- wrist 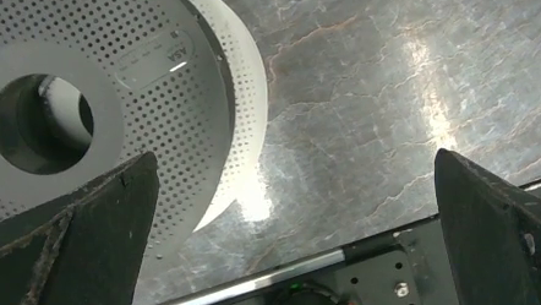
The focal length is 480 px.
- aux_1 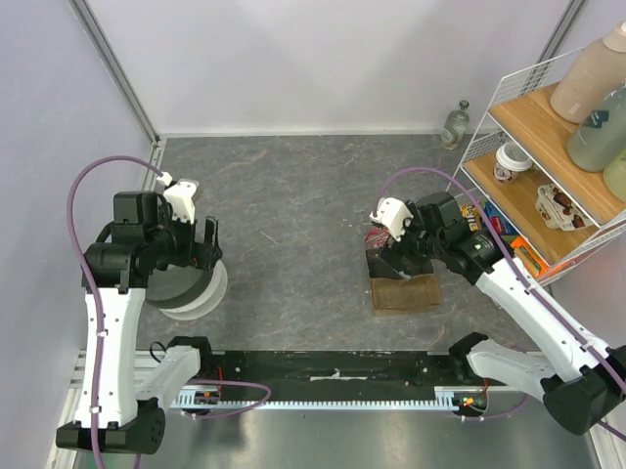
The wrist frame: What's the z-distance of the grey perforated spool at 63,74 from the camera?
around 25.2 cm

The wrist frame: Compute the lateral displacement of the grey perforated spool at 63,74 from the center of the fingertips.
left 12.3 cm

